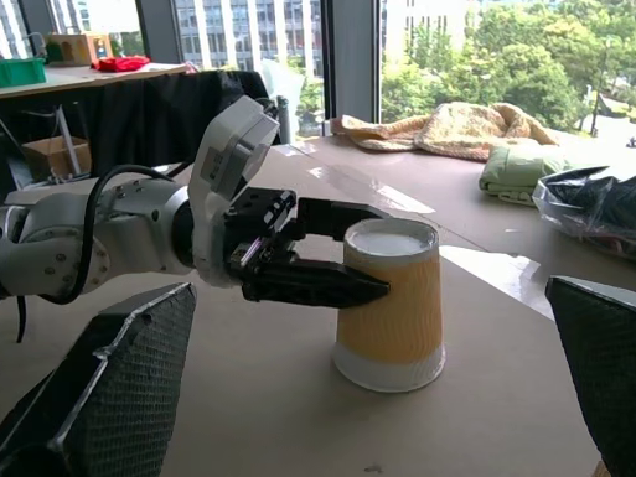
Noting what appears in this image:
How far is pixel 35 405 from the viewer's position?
0.061m

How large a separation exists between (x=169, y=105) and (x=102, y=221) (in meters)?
0.842

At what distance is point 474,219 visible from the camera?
483mm

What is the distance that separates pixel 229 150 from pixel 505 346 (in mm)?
209

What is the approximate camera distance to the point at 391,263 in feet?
0.839

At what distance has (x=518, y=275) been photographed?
0.386 m

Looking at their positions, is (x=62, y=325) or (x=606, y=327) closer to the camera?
(x=606, y=327)

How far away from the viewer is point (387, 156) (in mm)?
688

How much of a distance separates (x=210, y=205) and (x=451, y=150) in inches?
18.87

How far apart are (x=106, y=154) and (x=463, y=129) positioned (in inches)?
32.32

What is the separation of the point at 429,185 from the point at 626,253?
239 millimetres

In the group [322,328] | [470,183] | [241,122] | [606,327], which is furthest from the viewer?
[470,183]

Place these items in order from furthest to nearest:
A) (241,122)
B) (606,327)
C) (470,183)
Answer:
(470,183) > (241,122) > (606,327)

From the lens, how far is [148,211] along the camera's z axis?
0.979 feet

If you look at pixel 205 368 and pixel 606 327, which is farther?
pixel 205 368

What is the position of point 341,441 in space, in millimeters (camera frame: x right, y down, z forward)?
(12, 107, 256)

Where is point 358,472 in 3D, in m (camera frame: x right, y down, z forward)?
(0.020, 0.115, 0.238)

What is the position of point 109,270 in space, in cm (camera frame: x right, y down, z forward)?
(-13.2, 2.1, 31.2)

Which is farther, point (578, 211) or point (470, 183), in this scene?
point (470, 183)

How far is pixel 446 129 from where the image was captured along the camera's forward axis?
69.4 centimetres

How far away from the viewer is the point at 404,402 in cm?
27.7

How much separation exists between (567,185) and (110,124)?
3.267ft

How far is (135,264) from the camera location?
31.0 centimetres
